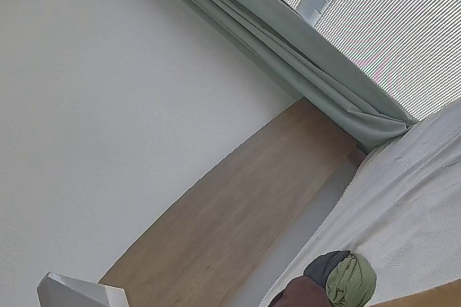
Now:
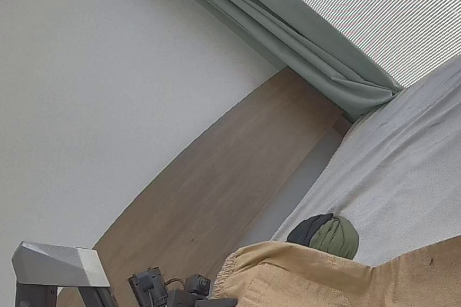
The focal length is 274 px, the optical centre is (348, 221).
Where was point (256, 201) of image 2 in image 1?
[271, 231]
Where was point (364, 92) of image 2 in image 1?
[379, 125]
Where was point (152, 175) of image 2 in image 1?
[170, 202]
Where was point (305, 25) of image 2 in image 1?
[322, 58]
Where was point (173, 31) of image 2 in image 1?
[193, 59]
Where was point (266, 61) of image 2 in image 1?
[283, 91]
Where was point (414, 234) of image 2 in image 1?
[432, 280]
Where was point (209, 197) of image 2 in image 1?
[225, 225]
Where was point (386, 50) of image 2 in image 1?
[400, 83]
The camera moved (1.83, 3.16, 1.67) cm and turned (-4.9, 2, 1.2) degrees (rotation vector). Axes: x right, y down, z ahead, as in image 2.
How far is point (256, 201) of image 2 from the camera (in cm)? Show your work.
Same point in image 1: (271, 231)
Lens distortion: small
Without the rotation = (271, 231) rotated by (4.9, -2, -1.2) degrees = (261, 209)
Disparity in y = 209 - 201 = 8 px, too small to triangulate
Depth ≈ 105.4 cm
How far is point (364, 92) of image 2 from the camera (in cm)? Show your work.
Same point in image 1: (379, 125)
Lens distortion: too large to triangulate
Depth ≈ 121.1 cm
